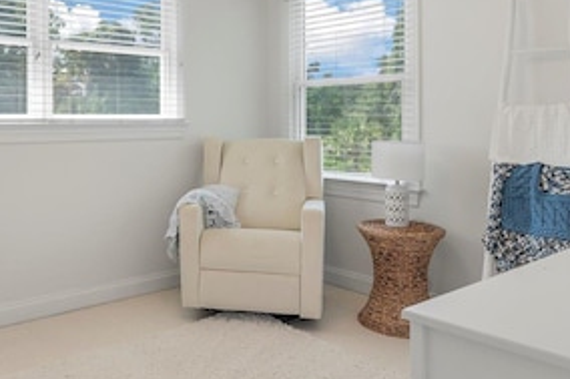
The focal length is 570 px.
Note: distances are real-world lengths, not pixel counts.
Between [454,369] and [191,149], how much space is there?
3.05m

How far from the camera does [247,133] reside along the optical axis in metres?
4.30

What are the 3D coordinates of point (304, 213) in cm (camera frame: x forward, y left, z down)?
(319, -8, 12)

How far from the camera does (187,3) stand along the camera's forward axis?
3775 mm

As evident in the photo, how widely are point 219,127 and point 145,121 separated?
2.15ft

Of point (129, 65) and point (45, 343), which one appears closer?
point (45, 343)

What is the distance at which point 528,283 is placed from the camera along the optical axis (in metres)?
1.28

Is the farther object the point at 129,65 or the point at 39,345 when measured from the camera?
the point at 129,65

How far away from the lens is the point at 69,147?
3.23 m

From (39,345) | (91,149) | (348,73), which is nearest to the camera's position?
(39,345)

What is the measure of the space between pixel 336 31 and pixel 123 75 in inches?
59.5

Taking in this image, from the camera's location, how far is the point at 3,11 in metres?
2.87

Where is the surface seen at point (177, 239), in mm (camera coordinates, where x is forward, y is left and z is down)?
(3413, 657, 293)

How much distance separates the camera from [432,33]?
11.5 feet

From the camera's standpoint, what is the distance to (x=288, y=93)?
14.0ft

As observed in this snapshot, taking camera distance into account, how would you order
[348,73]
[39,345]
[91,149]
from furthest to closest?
[348,73] → [91,149] → [39,345]

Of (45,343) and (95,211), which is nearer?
(45,343)

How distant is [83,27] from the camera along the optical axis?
128 inches

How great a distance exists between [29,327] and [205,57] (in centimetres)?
209

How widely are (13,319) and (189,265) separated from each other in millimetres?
1025

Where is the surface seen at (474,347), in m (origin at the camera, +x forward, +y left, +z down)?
(1.02, -0.29, 0.24)

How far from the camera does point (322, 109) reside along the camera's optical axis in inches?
165

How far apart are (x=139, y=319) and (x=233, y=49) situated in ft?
6.64
